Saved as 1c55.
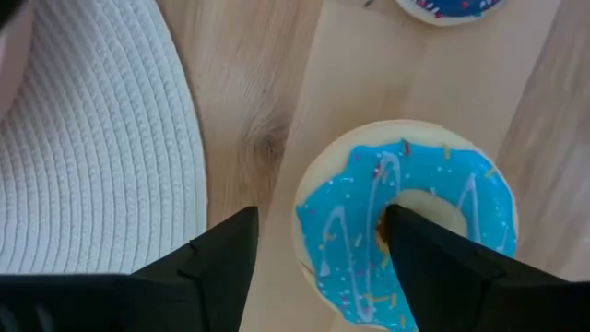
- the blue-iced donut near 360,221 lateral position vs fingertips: 0.5 inches right
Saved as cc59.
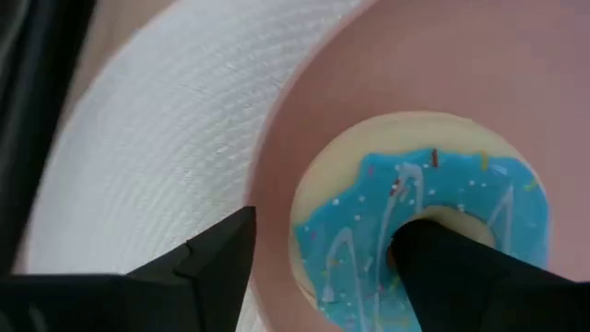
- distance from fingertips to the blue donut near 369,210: 1.0 inches
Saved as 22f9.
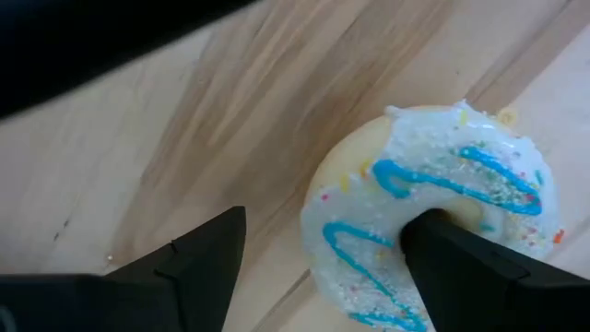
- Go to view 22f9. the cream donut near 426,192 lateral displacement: 1.1 inches right
